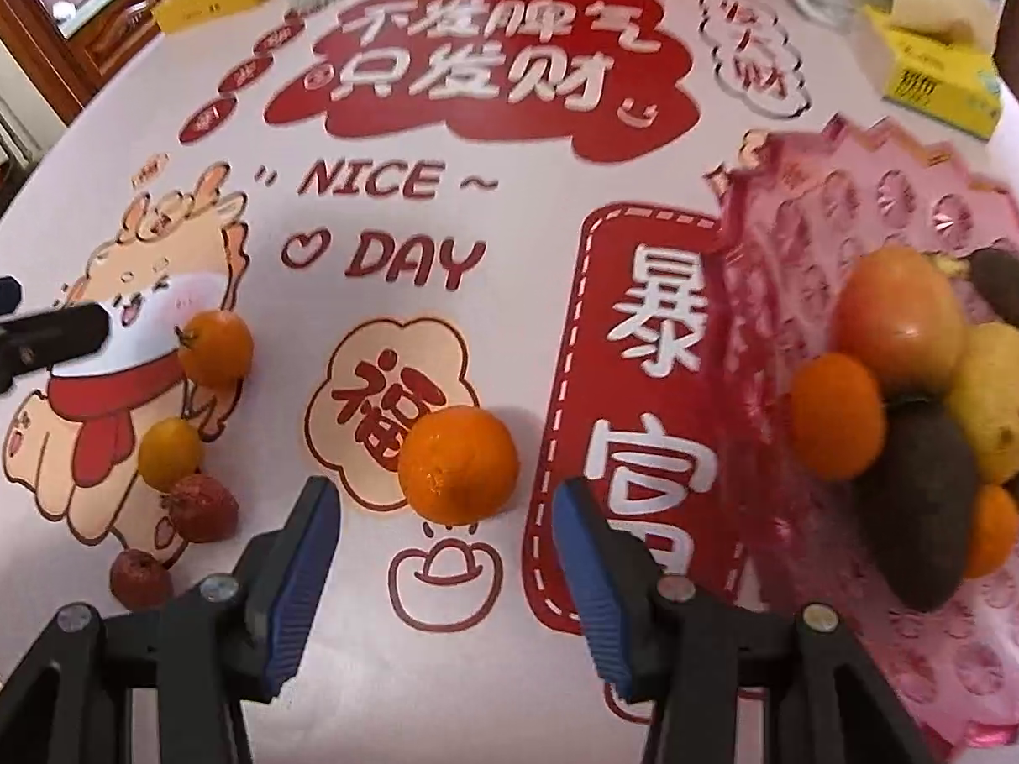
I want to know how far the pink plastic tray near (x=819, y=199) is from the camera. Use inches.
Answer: 7.0 in.
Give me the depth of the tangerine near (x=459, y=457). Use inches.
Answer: 6.8 in.
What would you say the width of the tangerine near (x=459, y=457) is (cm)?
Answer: 4.3 cm.
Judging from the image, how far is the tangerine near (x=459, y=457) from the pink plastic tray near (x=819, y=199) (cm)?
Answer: 19.2 cm.
